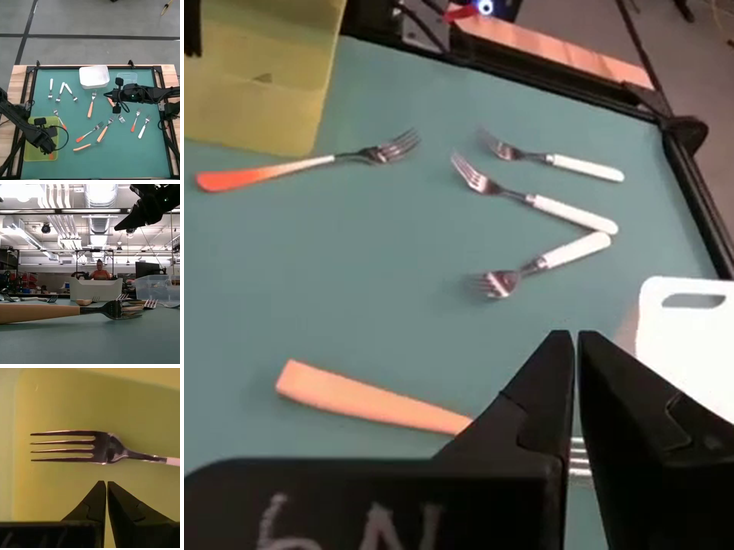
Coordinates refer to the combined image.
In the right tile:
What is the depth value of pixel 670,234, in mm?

approx. 484 mm

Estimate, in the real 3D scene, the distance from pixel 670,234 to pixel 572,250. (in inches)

approx. 5.2 in

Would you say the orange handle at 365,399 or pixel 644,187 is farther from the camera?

pixel 644,187

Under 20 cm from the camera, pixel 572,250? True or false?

false

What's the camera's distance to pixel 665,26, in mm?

approx. 3501 mm

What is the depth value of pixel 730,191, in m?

approx. 2.266 m

